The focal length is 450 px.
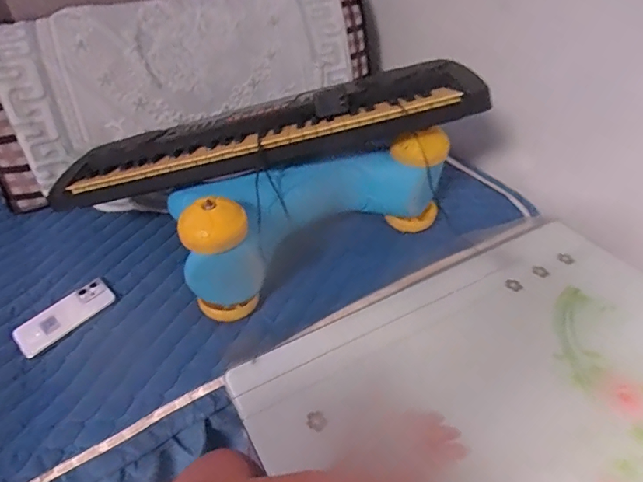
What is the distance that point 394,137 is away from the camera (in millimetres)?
783

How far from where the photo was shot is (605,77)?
1064 mm

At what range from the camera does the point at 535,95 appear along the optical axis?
1.161 metres

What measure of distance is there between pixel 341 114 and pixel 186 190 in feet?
0.979

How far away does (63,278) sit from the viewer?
815 mm

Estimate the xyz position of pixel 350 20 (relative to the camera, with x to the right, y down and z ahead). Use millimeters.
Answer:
(73, -579, 1179)

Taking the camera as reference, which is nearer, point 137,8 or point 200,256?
point 200,256

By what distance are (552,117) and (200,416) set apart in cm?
104.3

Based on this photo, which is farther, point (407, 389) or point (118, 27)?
point (118, 27)

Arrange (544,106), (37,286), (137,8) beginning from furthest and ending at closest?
1. (544,106)
2. (137,8)
3. (37,286)

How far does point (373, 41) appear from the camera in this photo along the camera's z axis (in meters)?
1.355

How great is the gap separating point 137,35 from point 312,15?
0.420 m

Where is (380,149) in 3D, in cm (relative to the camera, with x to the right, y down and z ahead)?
(10.2, -16.0, 79.2)

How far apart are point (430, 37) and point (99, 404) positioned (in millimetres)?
1240

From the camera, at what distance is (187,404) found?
64.5cm

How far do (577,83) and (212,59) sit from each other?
0.866 meters

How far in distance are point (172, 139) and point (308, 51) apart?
0.478m

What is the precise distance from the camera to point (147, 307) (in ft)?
2.474

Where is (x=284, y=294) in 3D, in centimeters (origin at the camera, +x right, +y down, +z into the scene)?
(-6.4, 9.1, 75.9)

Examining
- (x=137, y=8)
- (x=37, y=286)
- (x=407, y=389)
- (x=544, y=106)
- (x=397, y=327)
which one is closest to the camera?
(x=407, y=389)

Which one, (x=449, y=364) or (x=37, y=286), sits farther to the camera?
(x=37, y=286)

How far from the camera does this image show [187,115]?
40.42 inches

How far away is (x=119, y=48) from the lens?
904 millimetres
